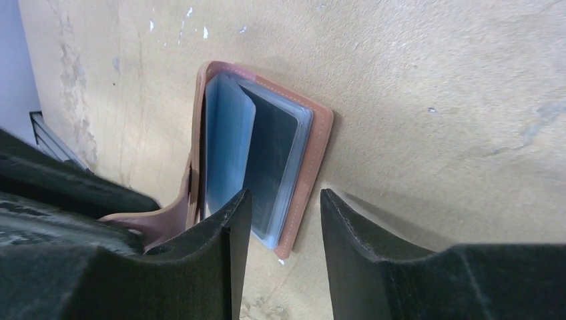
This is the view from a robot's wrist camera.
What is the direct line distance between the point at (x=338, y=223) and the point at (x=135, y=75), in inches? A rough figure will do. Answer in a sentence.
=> The segment joining the point at (x=338, y=223) and the point at (x=135, y=75) has a length of 10 inches.
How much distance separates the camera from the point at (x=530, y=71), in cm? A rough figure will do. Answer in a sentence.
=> Relative to the camera, the point at (x=530, y=71) sits at a depth of 10 centimetres.
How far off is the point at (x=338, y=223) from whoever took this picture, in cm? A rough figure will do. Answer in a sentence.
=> The point at (x=338, y=223) has a depth from the camera of 10 centimetres.
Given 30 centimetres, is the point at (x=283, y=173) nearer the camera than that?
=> yep
